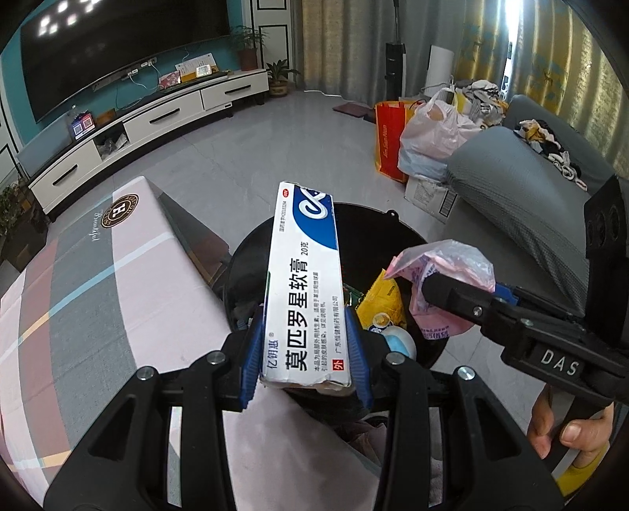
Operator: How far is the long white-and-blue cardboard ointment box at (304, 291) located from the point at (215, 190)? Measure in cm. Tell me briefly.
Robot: roughly 104.9 cm
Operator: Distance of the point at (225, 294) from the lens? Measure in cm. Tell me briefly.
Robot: 20.8 cm or so.
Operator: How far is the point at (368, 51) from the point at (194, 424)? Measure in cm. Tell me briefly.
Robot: ~223.8 cm
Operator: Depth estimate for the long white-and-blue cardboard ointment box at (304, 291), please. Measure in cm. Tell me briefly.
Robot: I'd say 12.0 cm.
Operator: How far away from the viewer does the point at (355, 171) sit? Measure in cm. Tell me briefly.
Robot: I'd estimate 109.7 cm.
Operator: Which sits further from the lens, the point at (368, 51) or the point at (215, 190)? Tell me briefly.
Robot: I'd go with the point at (368, 51).
